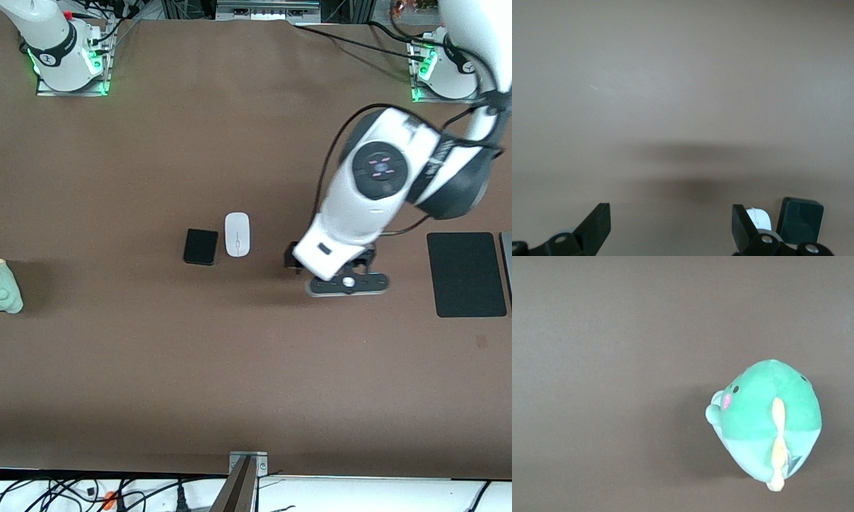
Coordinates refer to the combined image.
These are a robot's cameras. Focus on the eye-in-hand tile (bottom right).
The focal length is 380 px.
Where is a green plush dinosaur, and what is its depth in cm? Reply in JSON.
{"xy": [769, 421], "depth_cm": 36.1}
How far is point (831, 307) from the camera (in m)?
0.522
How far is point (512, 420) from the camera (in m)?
0.551
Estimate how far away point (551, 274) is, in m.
0.528
